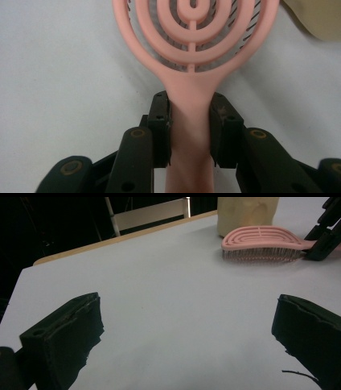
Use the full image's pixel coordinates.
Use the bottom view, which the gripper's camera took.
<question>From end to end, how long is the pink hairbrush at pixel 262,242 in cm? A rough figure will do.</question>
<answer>13 cm</answer>
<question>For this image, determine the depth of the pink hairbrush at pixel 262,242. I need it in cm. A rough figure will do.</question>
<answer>25 cm</answer>
